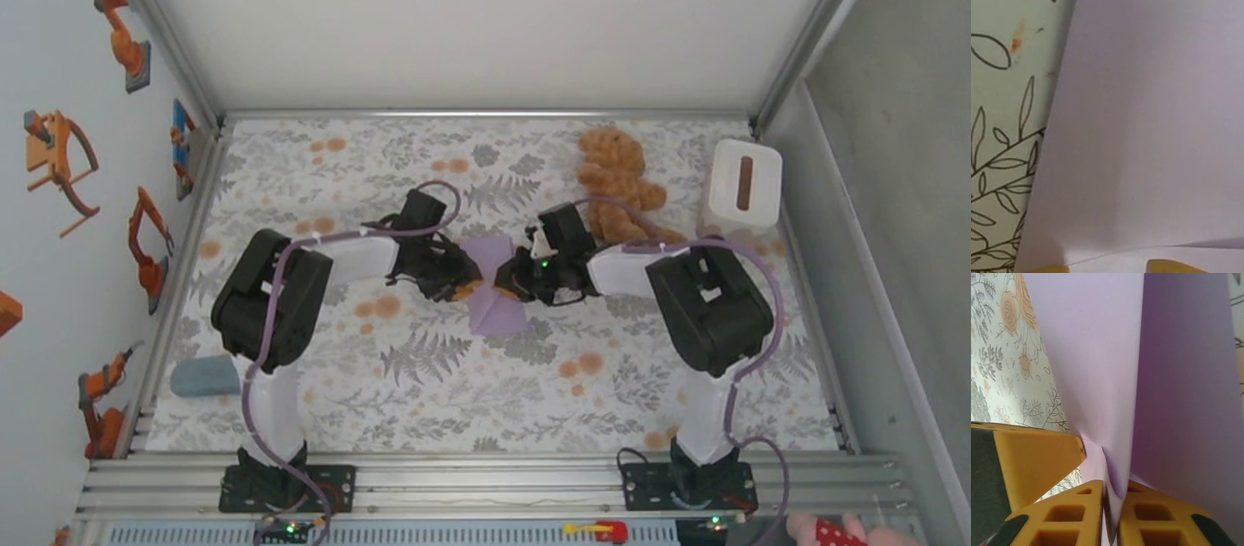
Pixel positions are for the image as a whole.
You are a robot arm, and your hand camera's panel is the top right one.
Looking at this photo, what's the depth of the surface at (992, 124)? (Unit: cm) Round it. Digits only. 7
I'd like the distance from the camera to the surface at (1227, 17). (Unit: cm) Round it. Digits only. 8
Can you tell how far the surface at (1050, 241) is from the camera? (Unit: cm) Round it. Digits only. 9
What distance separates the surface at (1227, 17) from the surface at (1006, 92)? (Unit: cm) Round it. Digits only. 4
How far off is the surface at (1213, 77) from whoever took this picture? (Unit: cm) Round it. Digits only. 9
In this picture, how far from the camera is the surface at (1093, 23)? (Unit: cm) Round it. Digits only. 7
